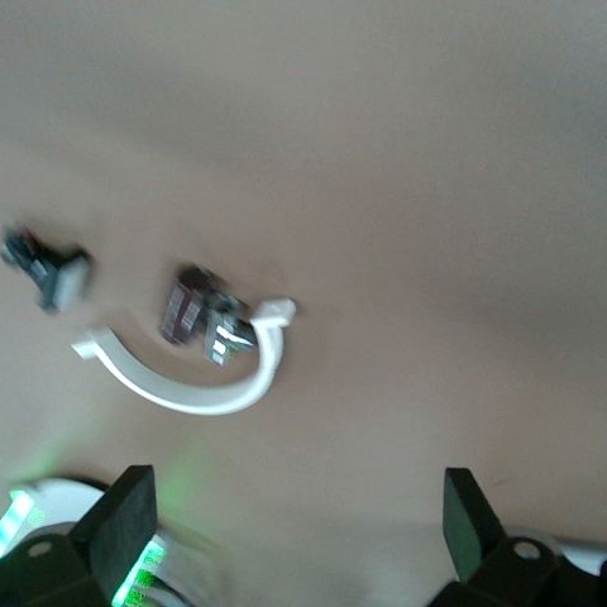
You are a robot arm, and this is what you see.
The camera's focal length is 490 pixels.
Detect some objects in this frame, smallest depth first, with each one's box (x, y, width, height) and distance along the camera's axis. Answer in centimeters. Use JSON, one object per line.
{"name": "white curved plastic piece", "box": [73, 298, 223, 118], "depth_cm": 36.7}
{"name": "small dark metallic part", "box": [162, 266, 54, 79], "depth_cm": 37.3}

